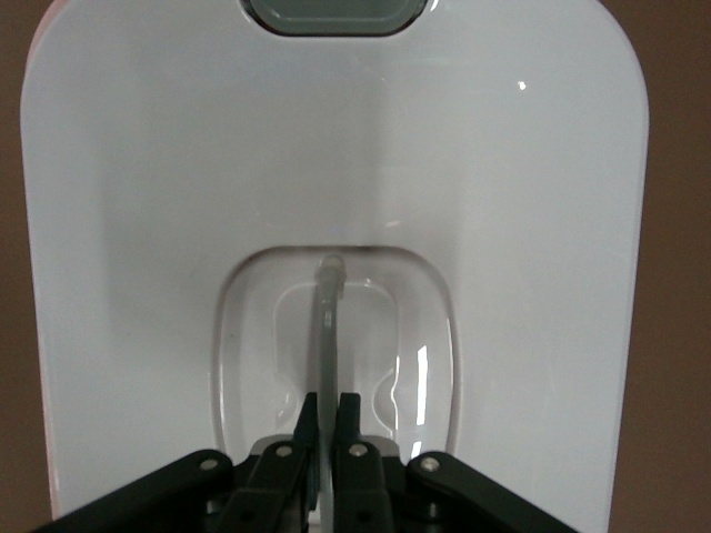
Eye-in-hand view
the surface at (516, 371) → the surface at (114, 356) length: 6.3 inches
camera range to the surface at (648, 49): 6.3 inches
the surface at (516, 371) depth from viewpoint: 6.7 inches
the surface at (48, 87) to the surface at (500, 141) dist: 6.5 inches
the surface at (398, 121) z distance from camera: 6.1 inches
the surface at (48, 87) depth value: 6.2 inches
